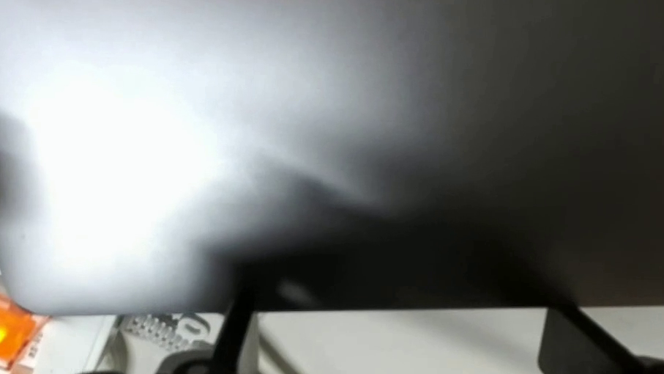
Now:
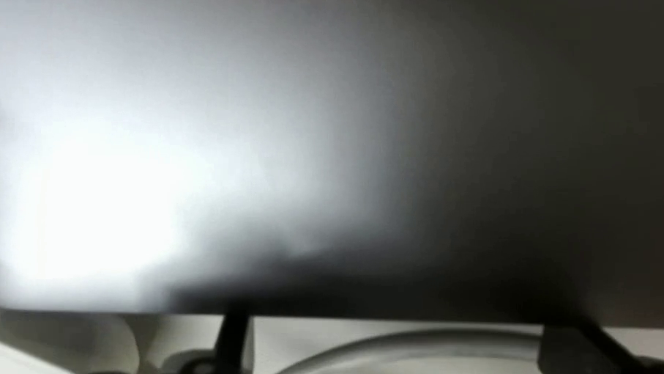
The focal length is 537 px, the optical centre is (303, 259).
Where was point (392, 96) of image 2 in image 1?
out of view
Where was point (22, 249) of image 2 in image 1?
[17, 113]
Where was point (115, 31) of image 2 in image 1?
out of view
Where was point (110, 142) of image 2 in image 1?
out of view
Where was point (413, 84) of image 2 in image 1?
out of view
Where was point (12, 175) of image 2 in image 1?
out of view
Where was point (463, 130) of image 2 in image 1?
out of view
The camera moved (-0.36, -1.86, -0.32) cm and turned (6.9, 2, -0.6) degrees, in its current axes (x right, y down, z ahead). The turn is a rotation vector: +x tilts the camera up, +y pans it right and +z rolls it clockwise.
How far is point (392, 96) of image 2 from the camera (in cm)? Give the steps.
Same point in image 1: out of view, so can't triangulate
Depth ≈ 12.0 cm
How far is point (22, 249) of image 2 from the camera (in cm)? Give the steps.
Same point in image 1: (17, 113)
Lens distortion: small
Corrected for the turn = (17, 113) rotated by (-6.9, -2, 0.6) degrees = (1, 175)
Disparity in y = 175 - 249 = -74 px
Pixels from centre = 175 - 259 = -84 px
Depth = (focal length * move down - pixels from centre * move ahead) / disparity = (537 * (-1.86) - (-84) * (-0.32)) / (-74) = (-998.82 - 26.88) / (-74) = -1025.7 / (-74) = 13.9 cm
